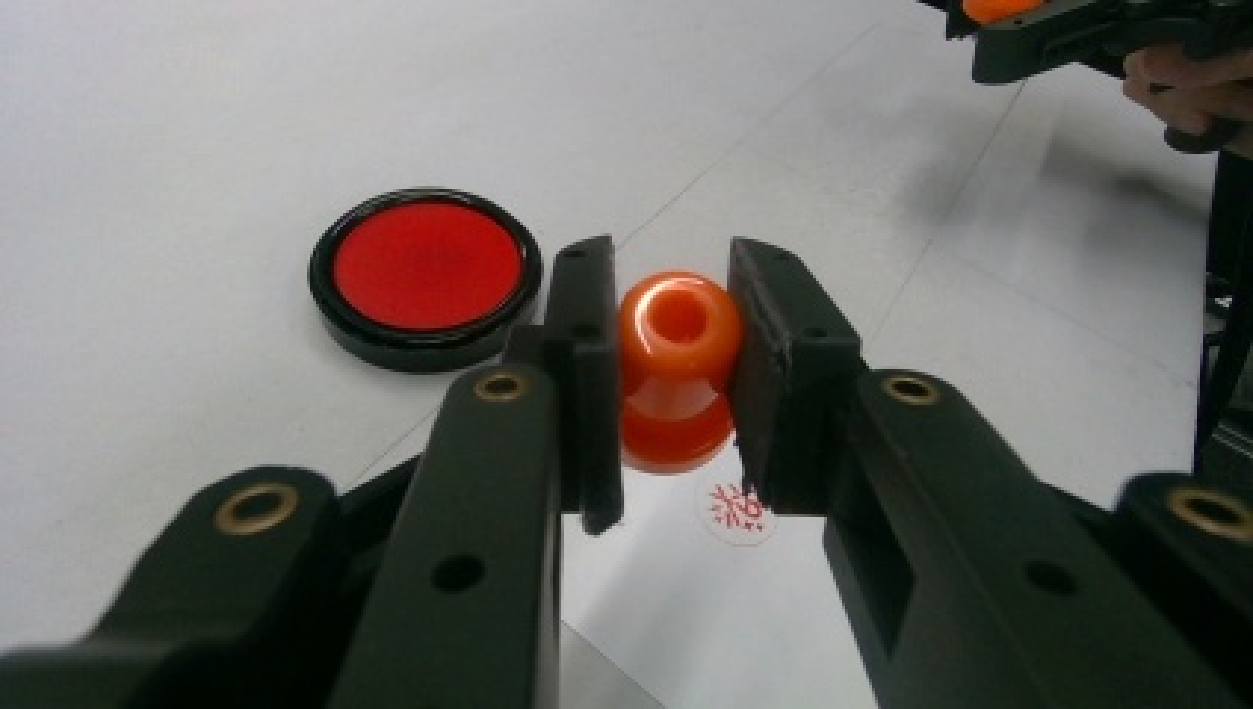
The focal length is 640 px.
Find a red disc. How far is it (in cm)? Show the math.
Pixel: (429, 258)
Edge pixels: (335, 265), (521, 265)
Size in pixels = 521 − 335 = 186 px
Actual size ≈ 5.5 cm
Depth = focal length × actual size ÷ size in pixels = 640 × 5.5 ÷ 186 = 18.9 cm
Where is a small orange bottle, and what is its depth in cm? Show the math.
Pixel: (681, 332)
Edge pixels: (679, 273), (679, 471)
Size in pixels = 471 − 273 = 198 px
Actual size ≈ 3.2 cm
Depth = focal length × actual size ÷ size in pixels = 640 × 3.2 ÷ 198 = 10.3 cm
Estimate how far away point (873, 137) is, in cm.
30.9
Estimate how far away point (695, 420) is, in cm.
10.2
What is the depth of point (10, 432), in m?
0.156
